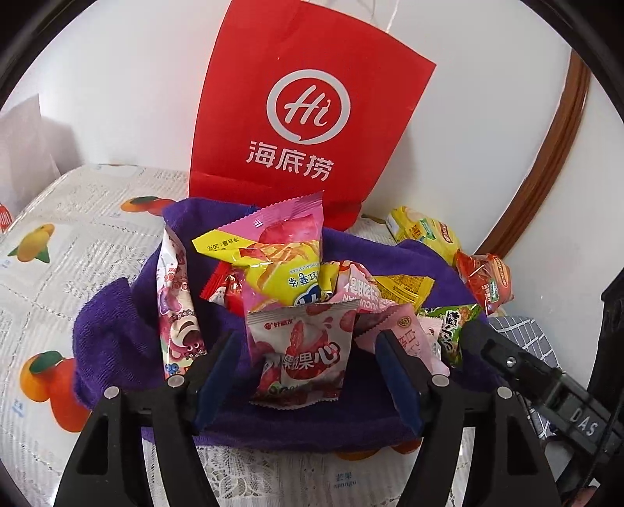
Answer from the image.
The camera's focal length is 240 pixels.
Estimate the distance from the camera to the strawberry packet. (Unit: inches) Digits only.
5.3
Not the length, the width: how wide is the strawberry packet in inches? Digits only.
2.4
